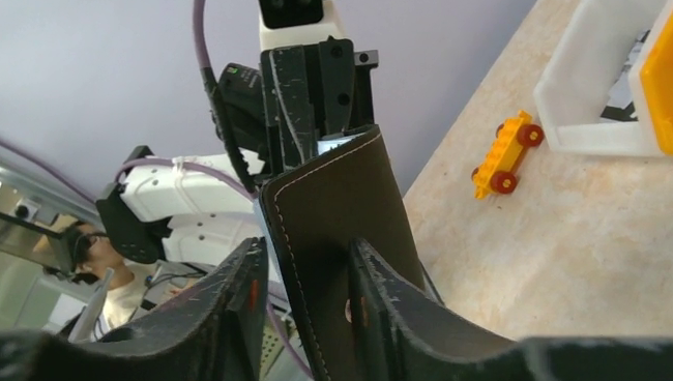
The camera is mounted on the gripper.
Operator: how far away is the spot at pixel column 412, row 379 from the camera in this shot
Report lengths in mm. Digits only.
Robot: 64
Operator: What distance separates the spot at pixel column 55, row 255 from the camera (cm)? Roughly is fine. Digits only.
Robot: 81
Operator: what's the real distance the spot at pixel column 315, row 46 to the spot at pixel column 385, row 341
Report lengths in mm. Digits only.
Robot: 235
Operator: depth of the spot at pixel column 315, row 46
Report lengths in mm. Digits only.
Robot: 286
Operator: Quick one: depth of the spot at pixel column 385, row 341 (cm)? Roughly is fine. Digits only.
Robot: 9
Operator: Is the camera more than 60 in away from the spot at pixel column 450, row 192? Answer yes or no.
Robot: no
